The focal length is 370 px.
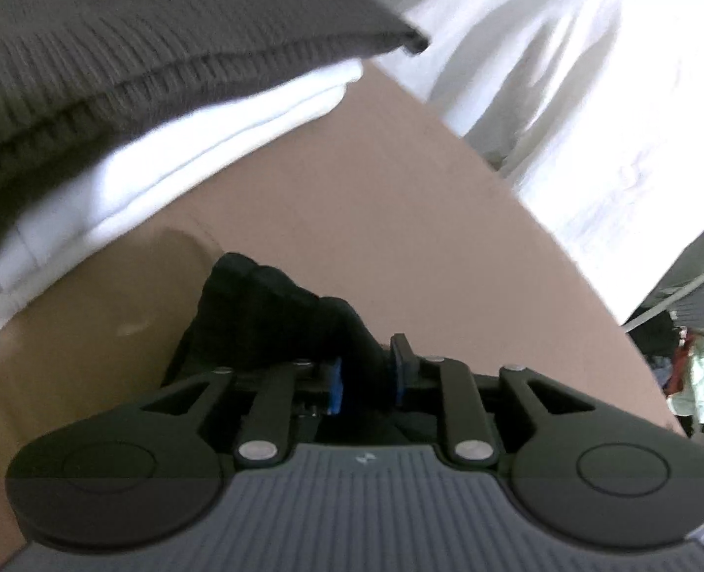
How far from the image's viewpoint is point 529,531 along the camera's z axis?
42mm

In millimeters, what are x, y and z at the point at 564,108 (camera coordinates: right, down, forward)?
(357, -299, 493)

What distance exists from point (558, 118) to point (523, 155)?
0.10m

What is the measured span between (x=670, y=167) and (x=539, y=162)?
29.3 centimetres

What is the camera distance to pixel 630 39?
1.247ft

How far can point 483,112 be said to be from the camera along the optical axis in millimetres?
608

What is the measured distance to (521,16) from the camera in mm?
491

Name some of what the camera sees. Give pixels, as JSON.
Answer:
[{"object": "black garment", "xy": [280, 319]}, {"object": "table", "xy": [408, 190]}]

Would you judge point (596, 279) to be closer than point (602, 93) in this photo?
No

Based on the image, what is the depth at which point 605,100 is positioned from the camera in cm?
45.0

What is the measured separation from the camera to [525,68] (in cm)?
52.2

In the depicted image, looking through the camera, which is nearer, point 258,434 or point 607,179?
point 258,434

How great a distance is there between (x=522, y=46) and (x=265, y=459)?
72.1cm

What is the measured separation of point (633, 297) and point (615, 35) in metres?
0.54

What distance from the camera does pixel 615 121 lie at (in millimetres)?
466

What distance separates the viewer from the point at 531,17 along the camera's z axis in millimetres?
479

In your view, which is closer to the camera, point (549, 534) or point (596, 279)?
point (549, 534)

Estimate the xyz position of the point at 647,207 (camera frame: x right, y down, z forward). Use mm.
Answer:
(569, -148, 529)
